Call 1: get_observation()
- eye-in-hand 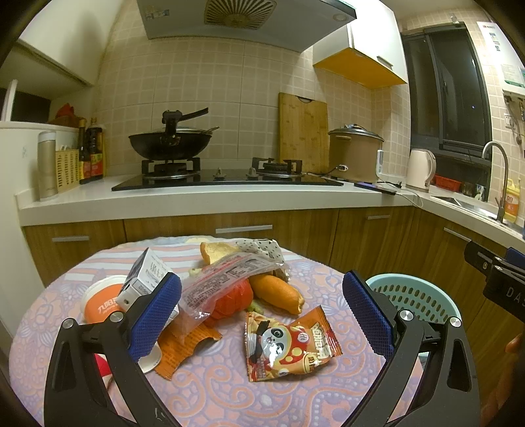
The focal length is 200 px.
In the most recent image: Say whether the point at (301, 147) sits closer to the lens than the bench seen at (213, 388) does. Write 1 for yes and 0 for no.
0
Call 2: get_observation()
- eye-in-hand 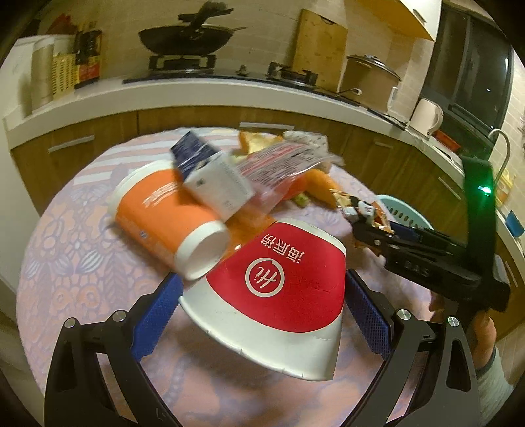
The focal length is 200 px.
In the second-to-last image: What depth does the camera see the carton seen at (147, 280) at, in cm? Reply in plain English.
The depth of the carton seen at (147, 280) is 17.3 cm.
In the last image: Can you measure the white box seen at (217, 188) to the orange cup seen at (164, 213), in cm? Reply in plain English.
Going straight from the white box seen at (217, 188) to the orange cup seen at (164, 213) covers 4.9 cm.
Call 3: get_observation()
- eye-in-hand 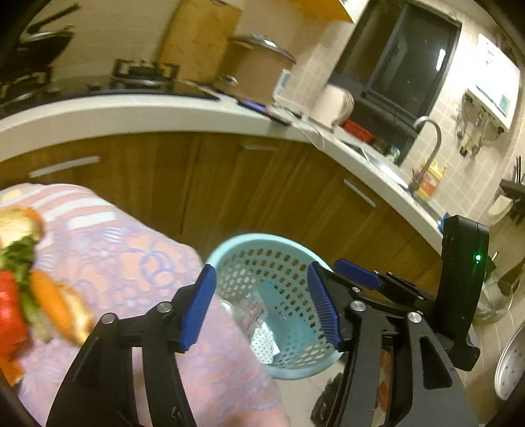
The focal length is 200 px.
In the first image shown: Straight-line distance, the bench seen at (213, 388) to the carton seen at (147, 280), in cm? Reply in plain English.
The distance from the bench seen at (213, 388) to the carton seen at (147, 280) is 12.8 cm.
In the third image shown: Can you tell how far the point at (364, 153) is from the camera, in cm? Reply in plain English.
The camera's distance to the point at (364, 153) comes out to 96.0 cm.
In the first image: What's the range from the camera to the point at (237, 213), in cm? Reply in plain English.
The photo places the point at (237, 213) at a depth of 48.4 cm.
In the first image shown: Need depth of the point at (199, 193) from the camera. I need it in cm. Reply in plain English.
From where the picture was taken, the point at (199, 193) is about 42.6 cm away.
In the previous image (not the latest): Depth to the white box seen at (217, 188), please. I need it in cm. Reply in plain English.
The range from the camera to the white box seen at (217, 188) is 15.8 cm.
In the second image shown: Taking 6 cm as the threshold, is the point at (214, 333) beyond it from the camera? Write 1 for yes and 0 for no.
1
